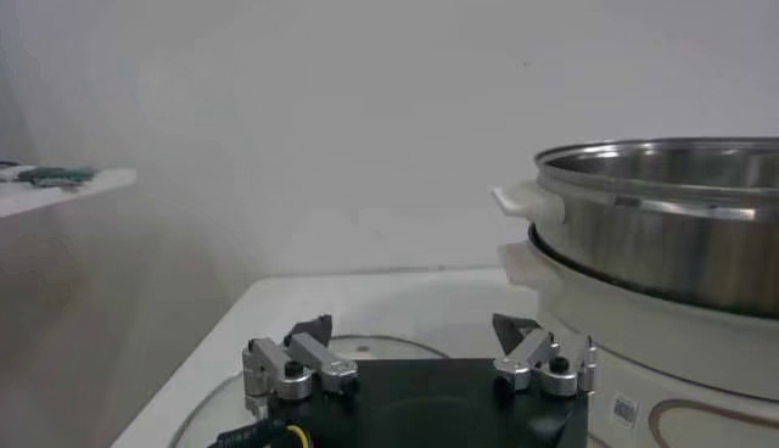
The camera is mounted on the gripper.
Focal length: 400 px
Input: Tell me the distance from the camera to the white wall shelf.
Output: The depth is 403 millimeters.
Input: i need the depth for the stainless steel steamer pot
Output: Close to 233 millimeters.
